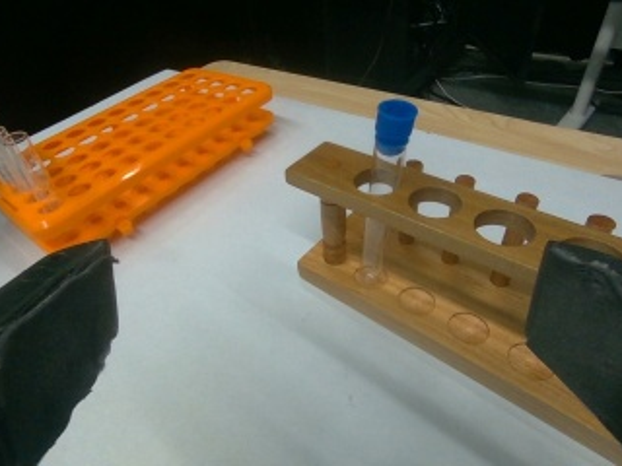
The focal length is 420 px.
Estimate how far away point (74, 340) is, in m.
0.071
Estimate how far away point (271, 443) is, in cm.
20.2
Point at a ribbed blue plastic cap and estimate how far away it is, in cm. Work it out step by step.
Location: (397, 111)
Opposite edges: (396, 99), (396, 146)
Apparent size = 146 - 99 = 47 px
Physical size: about 1.9 cm
Depth = focal length * physical size / apparent size = 420 * 1.9 / 47 = 17.0 cm
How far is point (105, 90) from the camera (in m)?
1.221
